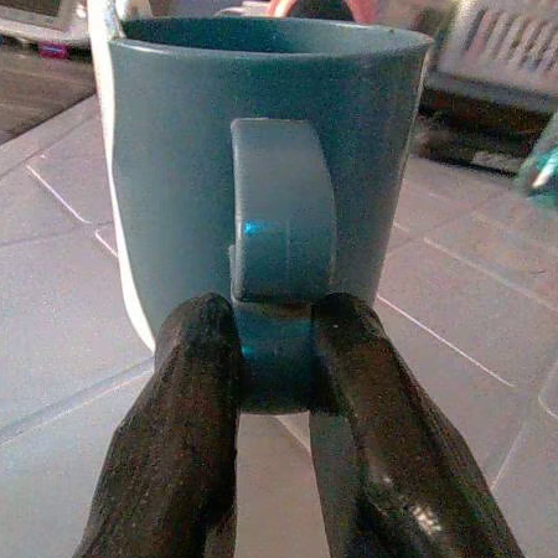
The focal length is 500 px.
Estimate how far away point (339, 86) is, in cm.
9.7
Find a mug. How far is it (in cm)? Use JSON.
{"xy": [257, 133], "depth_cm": 9.3}
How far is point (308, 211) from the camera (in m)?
0.08
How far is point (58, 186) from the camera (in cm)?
31.2
